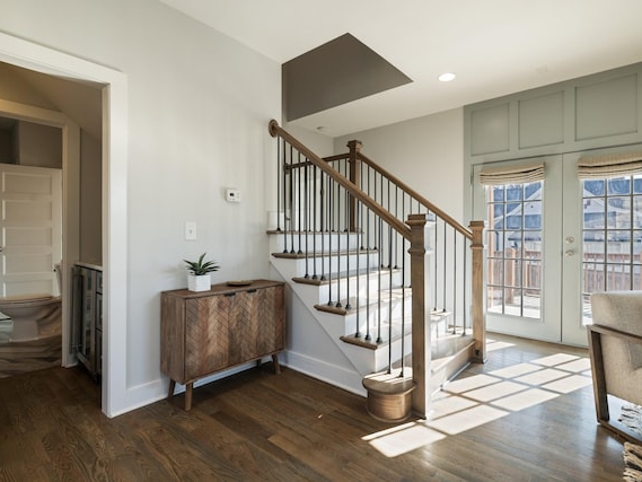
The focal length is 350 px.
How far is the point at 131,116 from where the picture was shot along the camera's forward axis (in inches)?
88.2

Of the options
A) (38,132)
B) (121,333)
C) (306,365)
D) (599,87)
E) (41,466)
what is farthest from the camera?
(38,132)

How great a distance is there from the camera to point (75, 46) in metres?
2.03

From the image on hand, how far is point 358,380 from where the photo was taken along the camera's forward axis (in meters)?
2.44

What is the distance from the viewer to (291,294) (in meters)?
2.90

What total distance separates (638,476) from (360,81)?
3751 mm

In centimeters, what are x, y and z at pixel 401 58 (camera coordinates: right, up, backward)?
(70, 159, -304)

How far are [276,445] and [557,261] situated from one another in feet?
10.9

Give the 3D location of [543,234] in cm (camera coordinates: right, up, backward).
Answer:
(235, 7, -370)

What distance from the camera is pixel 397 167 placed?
185 inches

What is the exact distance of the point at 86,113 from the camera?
2833mm

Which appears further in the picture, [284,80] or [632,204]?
[284,80]

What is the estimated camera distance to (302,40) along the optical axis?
2.89m

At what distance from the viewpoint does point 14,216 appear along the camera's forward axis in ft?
14.9

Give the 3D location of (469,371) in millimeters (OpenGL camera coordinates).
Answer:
(1199, -1053, -2814)

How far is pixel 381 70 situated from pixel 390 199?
164 centimetres

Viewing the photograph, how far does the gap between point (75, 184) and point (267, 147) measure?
169 centimetres

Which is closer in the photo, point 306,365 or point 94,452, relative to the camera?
point 94,452

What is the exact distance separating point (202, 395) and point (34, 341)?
2.45 metres

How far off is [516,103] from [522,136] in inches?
14.5

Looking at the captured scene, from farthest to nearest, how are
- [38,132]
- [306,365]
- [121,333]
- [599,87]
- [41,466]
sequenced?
1. [38,132]
2. [599,87]
3. [306,365]
4. [121,333]
5. [41,466]

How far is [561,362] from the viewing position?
3034 millimetres

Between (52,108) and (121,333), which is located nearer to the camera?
(121,333)
